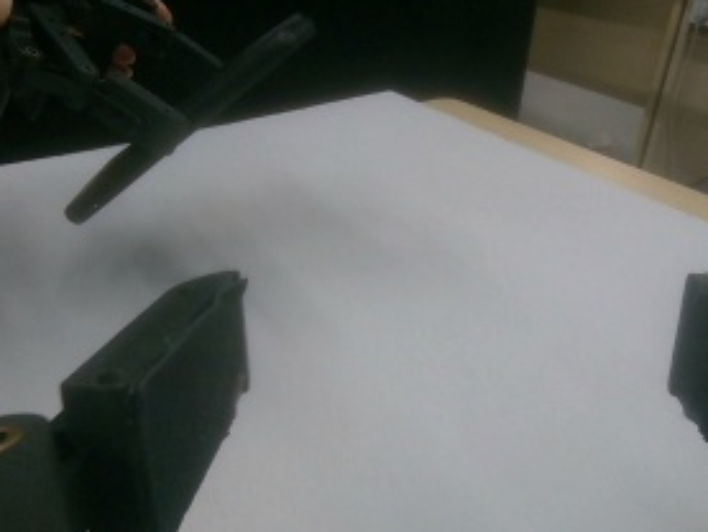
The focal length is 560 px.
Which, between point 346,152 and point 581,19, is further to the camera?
point 581,19

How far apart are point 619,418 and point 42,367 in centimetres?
28.7

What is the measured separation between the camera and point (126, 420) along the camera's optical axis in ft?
0.211

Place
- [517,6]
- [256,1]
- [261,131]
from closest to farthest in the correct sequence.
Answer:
[261,131], [256,1], [517,6]

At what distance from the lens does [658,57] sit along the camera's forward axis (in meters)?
1.554

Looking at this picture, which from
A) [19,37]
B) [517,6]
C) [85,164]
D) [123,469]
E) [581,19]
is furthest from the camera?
[581,19]

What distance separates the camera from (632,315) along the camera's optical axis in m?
0.316

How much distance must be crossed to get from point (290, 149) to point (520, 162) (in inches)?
8.53

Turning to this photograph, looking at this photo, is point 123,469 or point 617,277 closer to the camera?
point 123,469

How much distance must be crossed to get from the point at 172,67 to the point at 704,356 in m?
0.341

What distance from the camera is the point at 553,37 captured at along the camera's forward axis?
5.986 feet

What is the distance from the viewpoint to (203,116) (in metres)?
0.286

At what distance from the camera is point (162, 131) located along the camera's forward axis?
0.898ft

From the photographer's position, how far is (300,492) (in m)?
0.227

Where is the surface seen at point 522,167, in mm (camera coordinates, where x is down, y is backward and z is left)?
(-90, -497, -155)

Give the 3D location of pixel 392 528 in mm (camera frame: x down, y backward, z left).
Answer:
(100, -211, -15)

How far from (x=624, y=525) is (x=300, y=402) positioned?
0.149 metres

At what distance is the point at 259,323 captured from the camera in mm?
321

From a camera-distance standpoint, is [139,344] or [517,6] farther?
[517,6]

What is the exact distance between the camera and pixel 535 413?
0.842 ft

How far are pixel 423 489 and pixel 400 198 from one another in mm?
267

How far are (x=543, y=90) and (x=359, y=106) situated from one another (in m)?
2.084

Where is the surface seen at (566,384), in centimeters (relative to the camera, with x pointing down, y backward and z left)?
(6.0, -27.0, -10.7)
